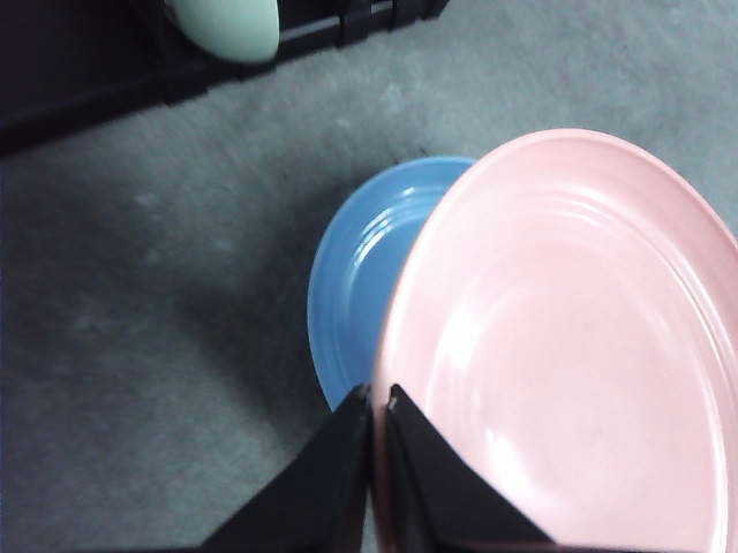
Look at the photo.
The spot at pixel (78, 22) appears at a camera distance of 27.6 cm.
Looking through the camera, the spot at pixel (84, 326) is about 23.9 cm away.
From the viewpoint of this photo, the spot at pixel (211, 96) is 29.9 cm away.
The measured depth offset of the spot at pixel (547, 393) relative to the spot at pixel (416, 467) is 6.7 cm.
